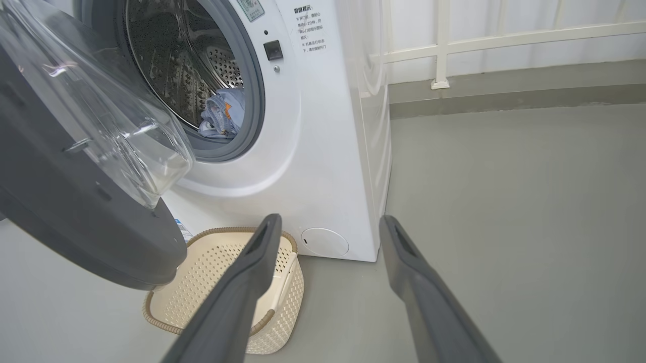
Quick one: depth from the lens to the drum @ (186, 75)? 618 mm
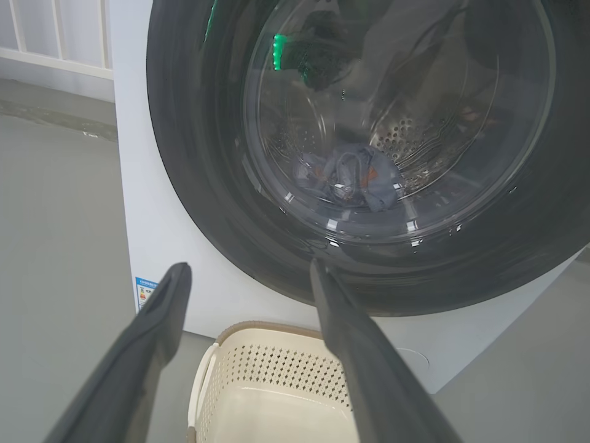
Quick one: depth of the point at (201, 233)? 405 mm
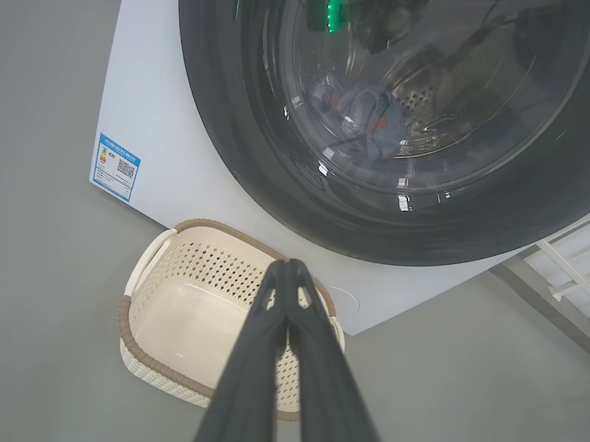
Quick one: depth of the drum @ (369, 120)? 405 mm
